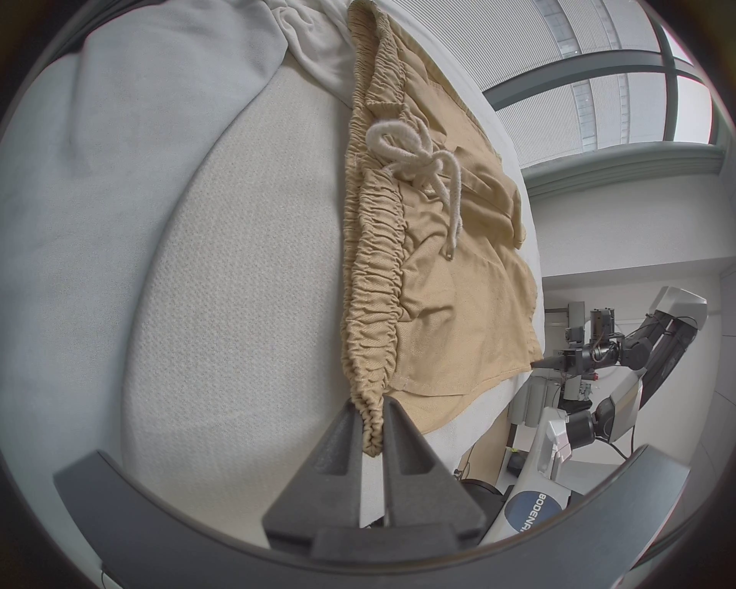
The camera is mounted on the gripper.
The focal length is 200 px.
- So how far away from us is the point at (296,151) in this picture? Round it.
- 9 centimetres.
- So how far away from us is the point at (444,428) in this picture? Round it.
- 15 centimetres.
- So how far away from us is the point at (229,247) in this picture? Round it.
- 7 centimetres.
